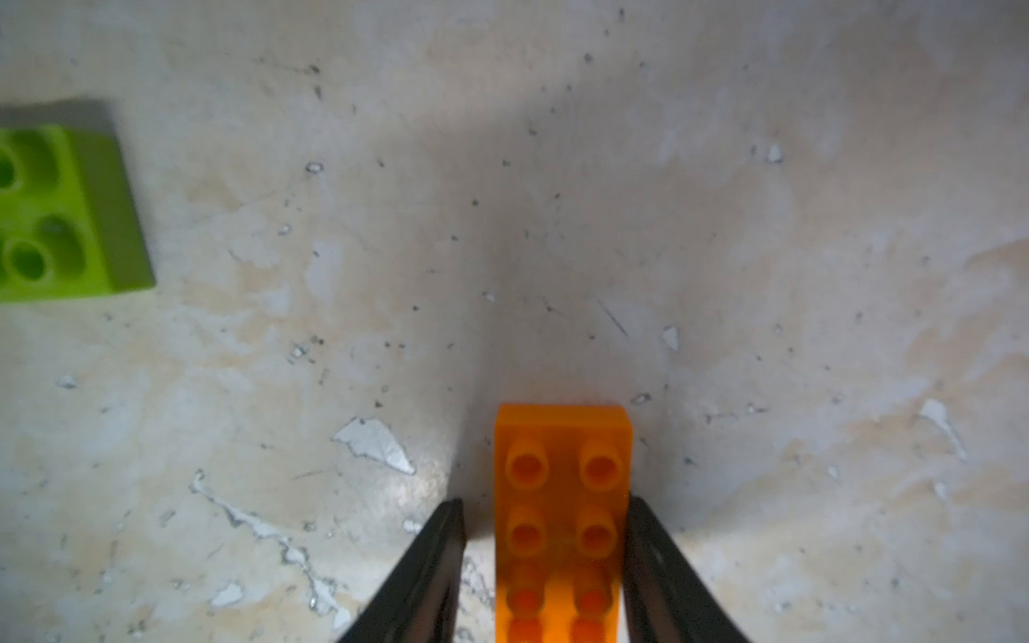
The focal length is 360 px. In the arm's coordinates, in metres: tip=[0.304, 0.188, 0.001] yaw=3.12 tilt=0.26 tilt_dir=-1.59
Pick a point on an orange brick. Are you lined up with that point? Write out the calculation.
Orange brick: at (562, 473)
Spot straight below the gripper: (529, 520)
Gap right in the image ≈ 0.007 m
Gap up in the image ≈ 0.023 m
Image right, in the arm's axes = (cos(yaw), sin(yaw)) = (cos(3.12), sin(3.12)) = (-1.000, 0.022)
Image up, in the arm's axes = (-sin(yaw), cos(yaw)) = (-0.022, -1.000)
Move = gap right × image right + gap up × image up = 0.007 × (-1.000, 0.022) + 0.023 × (-0.022, -1.000) = (-0.008, -0.023) m
Goal = tip + move = (0.304, 0.188) + (-0.008, -0.023) = (0.296, 0.165) m
Distance to move = √((-0.008)² + (-0.023)²) = 0.024 m
Lined up (within 0.02 m)? 0.024 ≥ 0.02, so no
